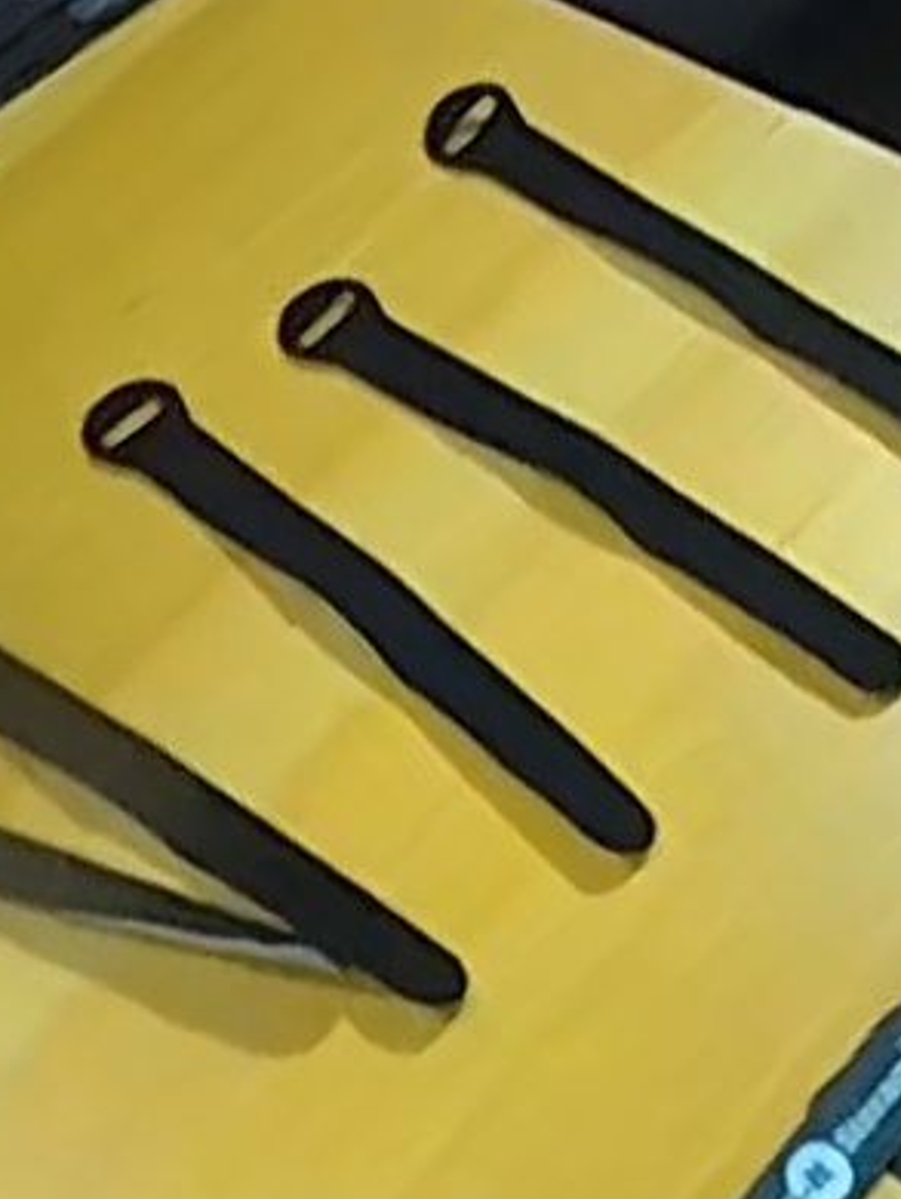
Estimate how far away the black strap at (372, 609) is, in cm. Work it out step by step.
Endpoints: (101, 396), (653, 826)
Real size ≈ 16.6 cm
Size in the image = sqrt((653 - 101)^2 + (826 - 396)^2) = 700 px
Focal length ≈ 1900 px
Depth = focal length * real size / size in the image = 1900 * 16.6 / 700 = 45.1 cm
